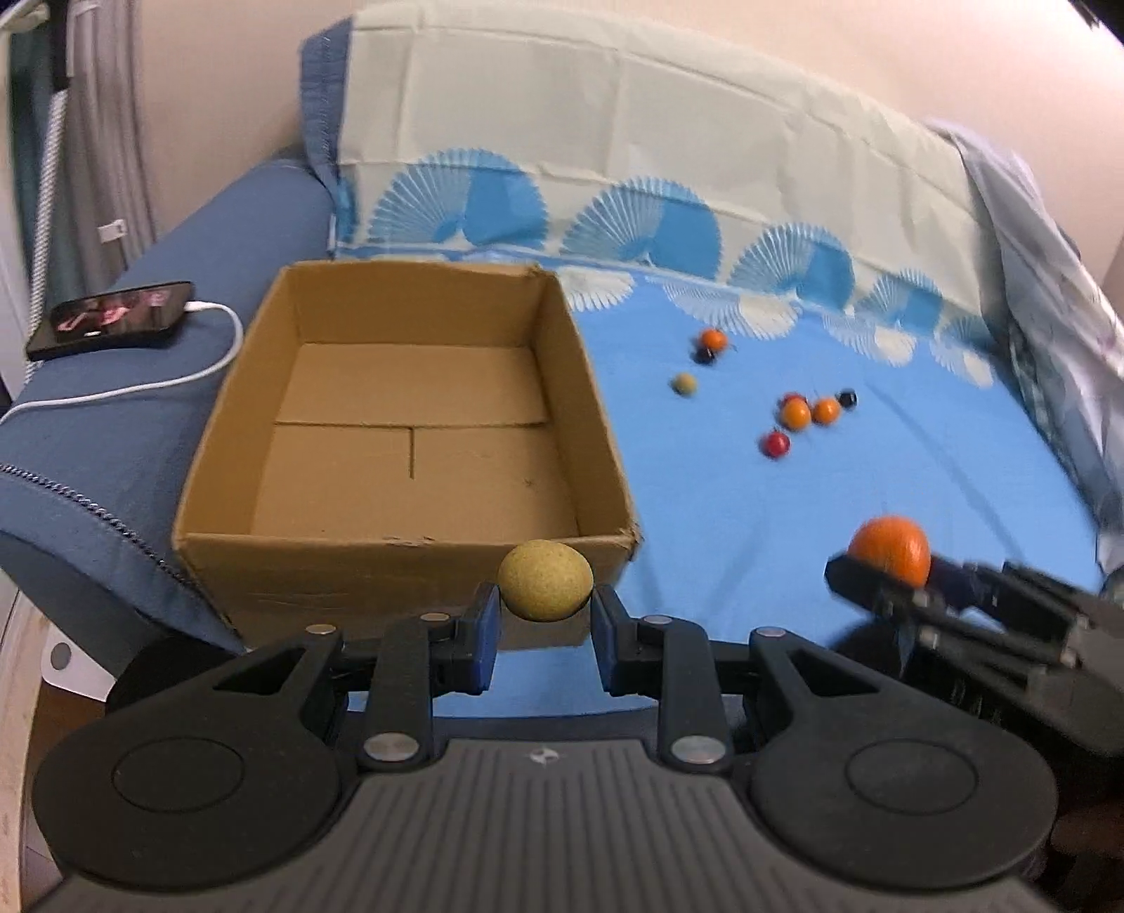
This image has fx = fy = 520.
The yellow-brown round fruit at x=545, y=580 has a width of 3 centimetres.
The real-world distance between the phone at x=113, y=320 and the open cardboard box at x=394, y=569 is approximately 32 centimetres.
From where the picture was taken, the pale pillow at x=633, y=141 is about 68 centimetres away.
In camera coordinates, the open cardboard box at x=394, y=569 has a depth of 29 centimetres.
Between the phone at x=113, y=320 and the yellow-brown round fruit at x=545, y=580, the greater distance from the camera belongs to the phone.
